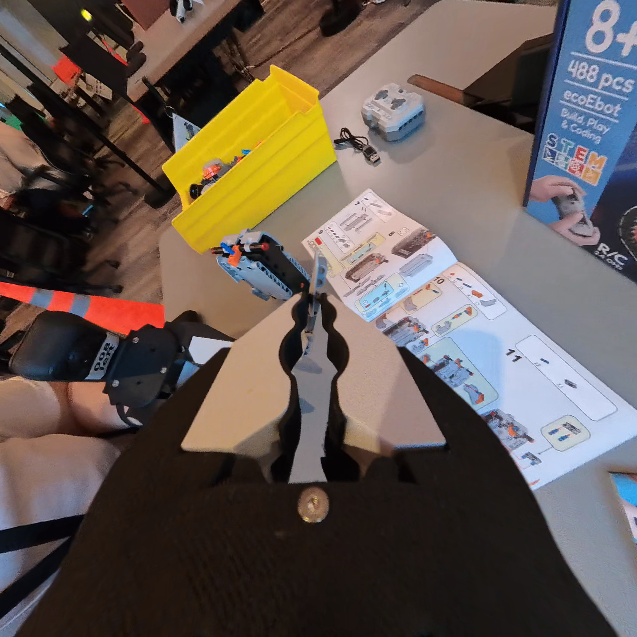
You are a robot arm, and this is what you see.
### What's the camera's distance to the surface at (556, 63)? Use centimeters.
17.0 cm

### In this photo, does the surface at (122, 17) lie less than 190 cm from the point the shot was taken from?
no

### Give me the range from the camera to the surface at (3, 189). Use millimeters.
2247 mm

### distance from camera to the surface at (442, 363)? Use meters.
0.248 m

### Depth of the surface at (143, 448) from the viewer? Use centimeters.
6.4 cm

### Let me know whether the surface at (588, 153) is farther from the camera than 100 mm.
yes

